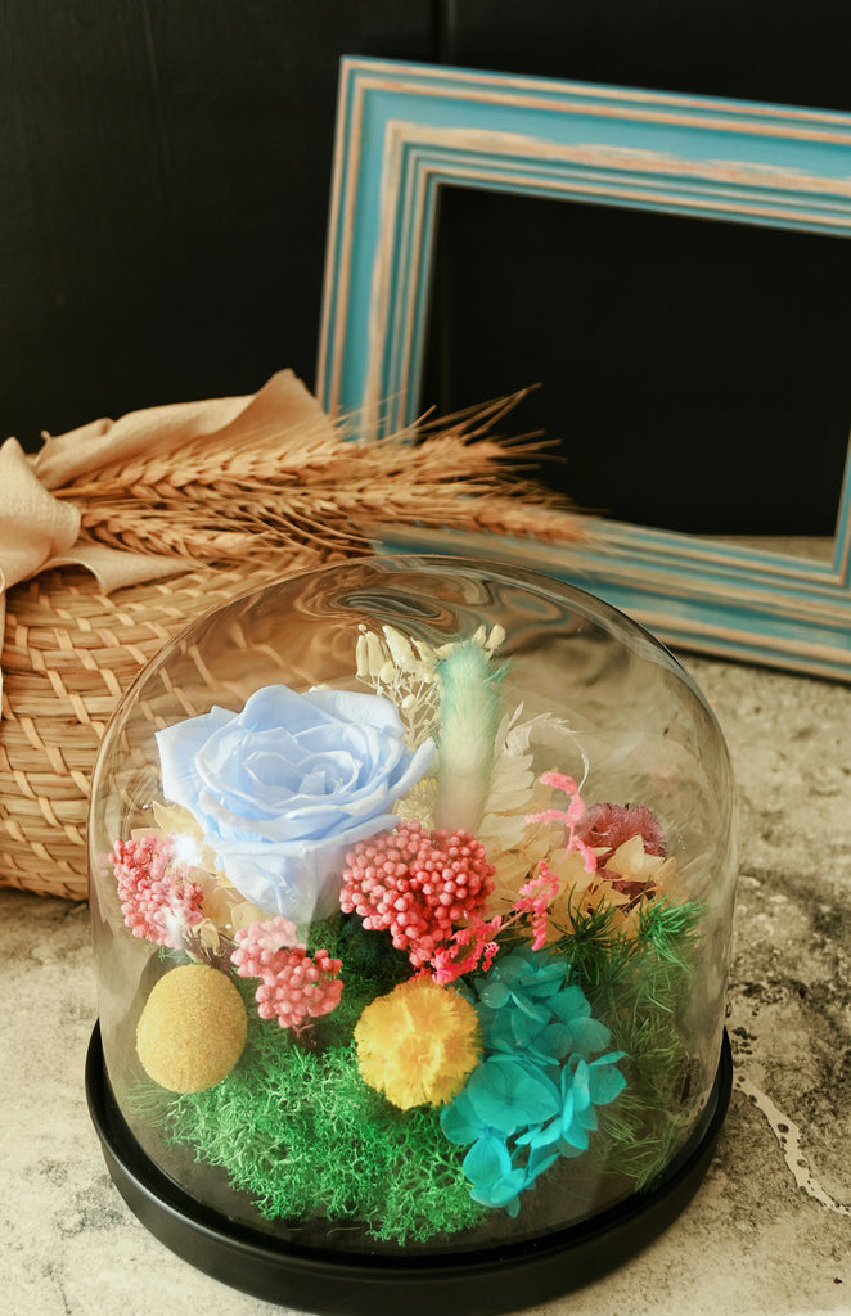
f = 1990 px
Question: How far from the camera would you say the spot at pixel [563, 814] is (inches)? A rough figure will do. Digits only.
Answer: 17

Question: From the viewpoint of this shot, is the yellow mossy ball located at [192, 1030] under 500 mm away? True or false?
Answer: True

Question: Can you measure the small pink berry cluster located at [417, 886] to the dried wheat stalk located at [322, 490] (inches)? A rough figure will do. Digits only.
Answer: 8

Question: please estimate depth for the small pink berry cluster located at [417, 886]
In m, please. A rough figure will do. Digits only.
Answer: 0.41

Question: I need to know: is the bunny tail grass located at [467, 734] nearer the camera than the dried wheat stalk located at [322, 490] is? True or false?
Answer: True

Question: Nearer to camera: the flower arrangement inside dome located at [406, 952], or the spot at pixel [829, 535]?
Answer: flower arrangement inside dome located at [406, 952]

